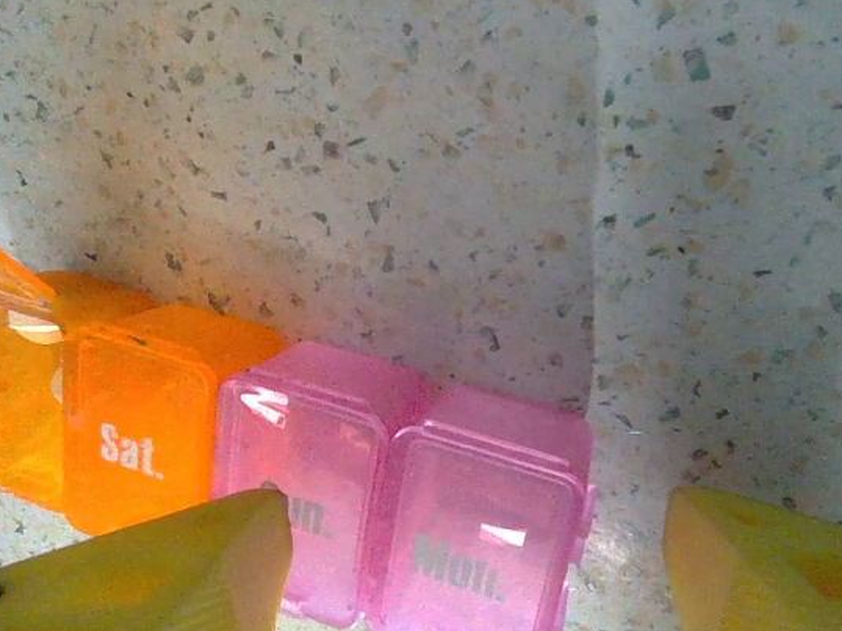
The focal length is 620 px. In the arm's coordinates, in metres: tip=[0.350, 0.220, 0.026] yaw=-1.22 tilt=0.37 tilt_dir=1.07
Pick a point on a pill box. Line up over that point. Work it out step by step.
Pill box: at (324, 481)
Going straight down, the gripper lands at: (476, 518)
Gap right in the picture ≈ -0.021 m
Gap up in the picture ≈ 0.008 m
Picture right, in the arm's axes = (cos(yaw), sin(yaw)) = (cos(-1.22), sin(-1.22)) = (0.344, -0.939)
Picture up, in the arm's axes = (-sin(yaw), cos(yaw)) = (0.939, 0.344)
Move = gap right * picture right + gap up * picture up = -0.021 * (0.344, -0.939) + 0.008 * (0.939, 0.344) = (0.000, 0.022) m
New position = tip + move = (0.350, 0.220) + (0.000, 0.022) = (0.350, 0.242) m
Length of the move = sqrt(0.000^2 + 0.022^2) = 0.022 m
Lined up before the move (within 0.02 m)? 0.022 >= 0.02, so no
